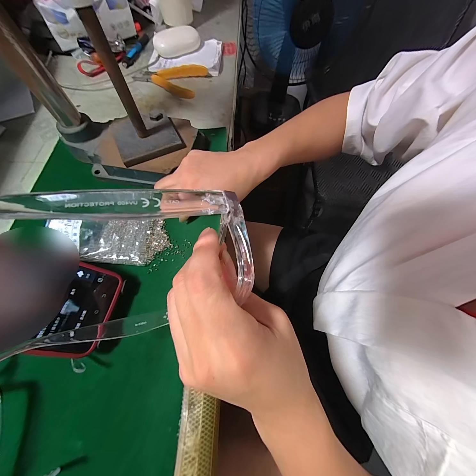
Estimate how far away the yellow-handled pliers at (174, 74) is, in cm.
39.3
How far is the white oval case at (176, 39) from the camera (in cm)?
41.8
